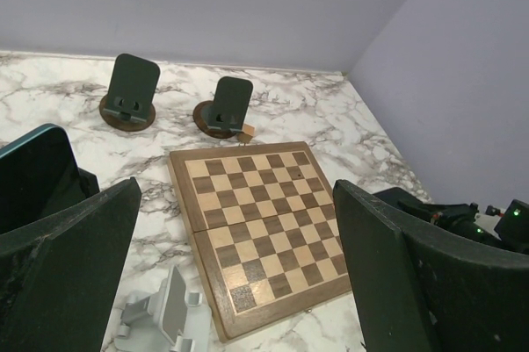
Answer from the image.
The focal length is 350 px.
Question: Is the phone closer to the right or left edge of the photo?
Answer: left

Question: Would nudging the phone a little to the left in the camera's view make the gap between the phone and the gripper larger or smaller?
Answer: larger

